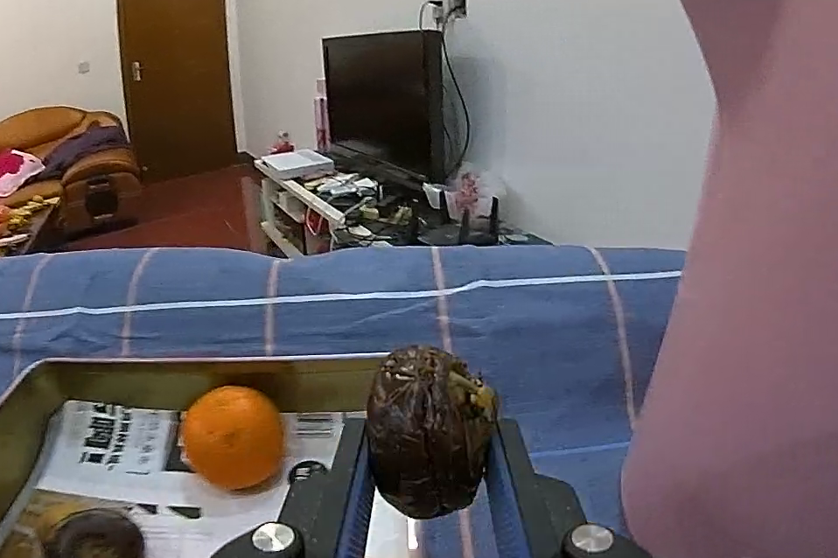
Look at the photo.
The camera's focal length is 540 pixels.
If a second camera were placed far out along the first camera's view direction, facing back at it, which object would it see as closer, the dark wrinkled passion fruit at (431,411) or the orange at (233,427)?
the orange
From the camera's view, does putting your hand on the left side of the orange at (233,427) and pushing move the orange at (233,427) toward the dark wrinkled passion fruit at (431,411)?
yes
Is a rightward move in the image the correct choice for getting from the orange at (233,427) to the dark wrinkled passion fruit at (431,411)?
yes
